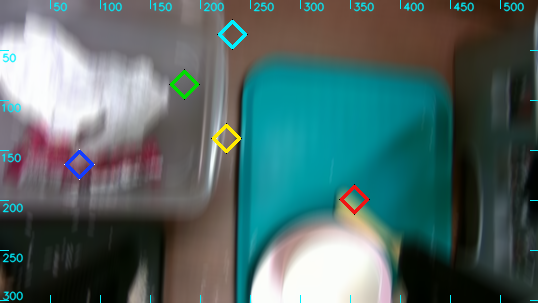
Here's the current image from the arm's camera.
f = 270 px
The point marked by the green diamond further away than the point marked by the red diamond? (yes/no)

No

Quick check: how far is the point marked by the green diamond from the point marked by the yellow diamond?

Roughly 8.0 centimeters

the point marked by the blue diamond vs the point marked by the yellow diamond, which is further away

The point marked by the yellow diamond

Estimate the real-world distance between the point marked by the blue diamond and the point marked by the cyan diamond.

Roughly 22.4 centimeters

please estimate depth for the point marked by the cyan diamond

Roughly 33.7 centimeters

